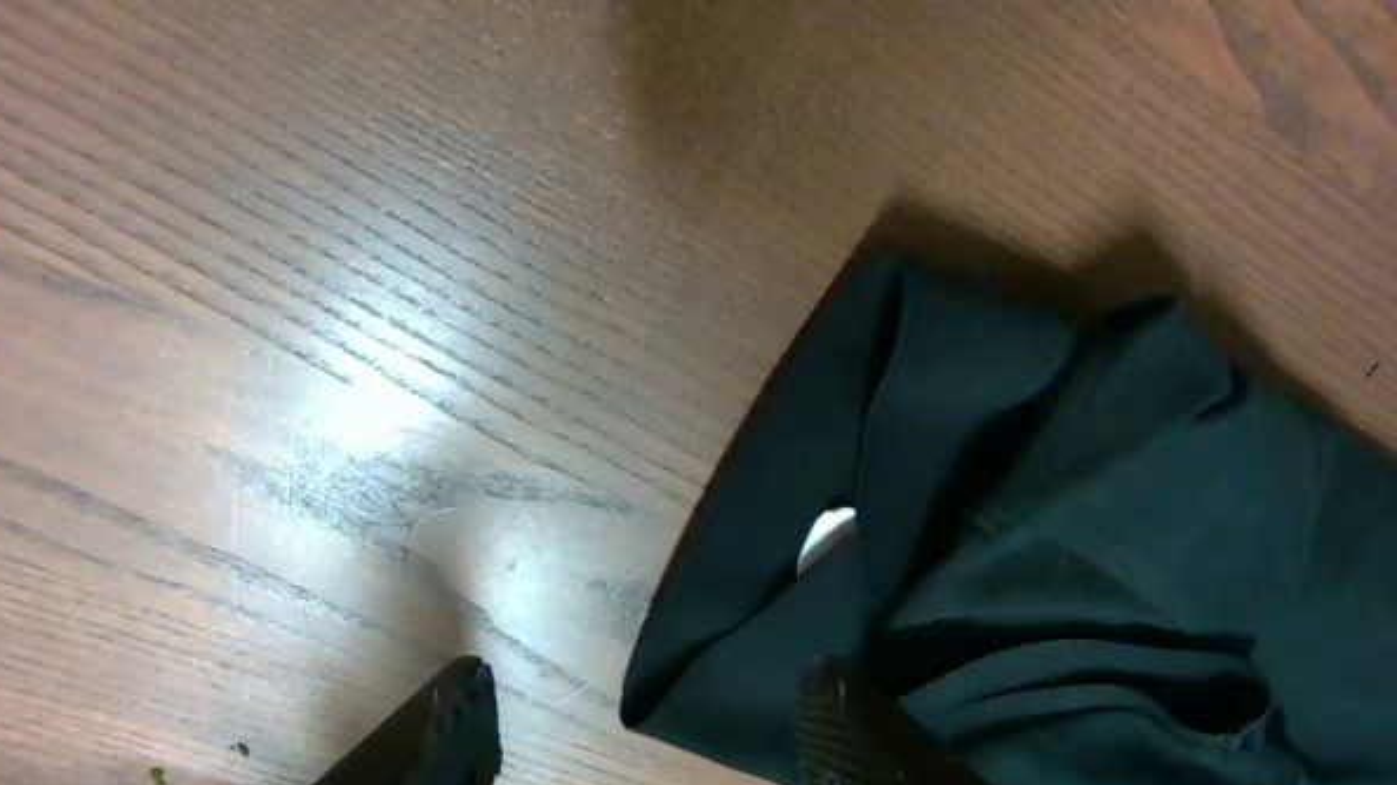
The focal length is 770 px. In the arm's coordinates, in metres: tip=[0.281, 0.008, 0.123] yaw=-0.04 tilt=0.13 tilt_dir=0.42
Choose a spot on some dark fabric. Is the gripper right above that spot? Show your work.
Dark fabric: pixel (1106, 586)
Where the gripper would land: (593, 361)
Offset right in the image ≈ 0.160 m
Offset up in the image ≈ -0.070 m
Image right, in the arm's axes = (cos(yaw), sin(yaw)) = (cos(-0.04), sin(-0.04)) = (0.999, -0.040)
Image up, in the arm's axes = (-sin(yaw), cos(yaw)) = (0.040, 0.999)
Move = offset right × image right + offset up × image up = 0.160 × (0.999, -0.040) + (-0.070) × (0.040, 0.999) = (0.157, -0.076) m
Goal = tip + move = (0.281, 0.008) + (0.157, -0.076) = (0.438, -0.068) m
Distance to move = √(0.157² + (-0.076)²) = 0.174 m
Lined up (within 0.02 m)? 0.174 ≥ 0.02, so no
